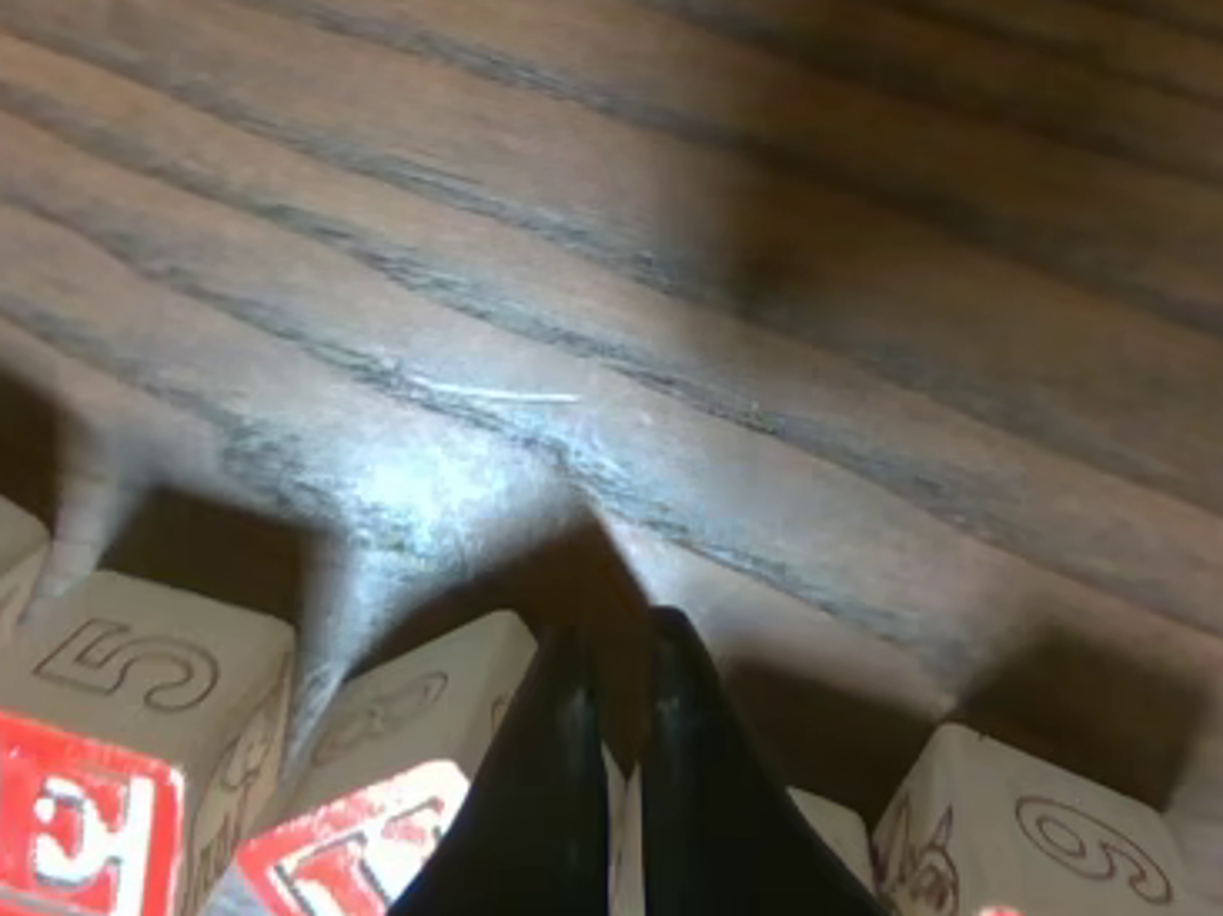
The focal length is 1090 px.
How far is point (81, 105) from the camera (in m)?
0.130
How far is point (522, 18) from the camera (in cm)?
12.0
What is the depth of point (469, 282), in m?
0.129
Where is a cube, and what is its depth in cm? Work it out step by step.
Location: (1010, 840)
Edges: (883, 822), (1161, 822)
Apparent size = 1161 - 883 = 278 px
Physical size: about 3.2 cm
Depth = focal length * physical size / apparent size = 1090 * 3.2 / 278 = 12.5 cm
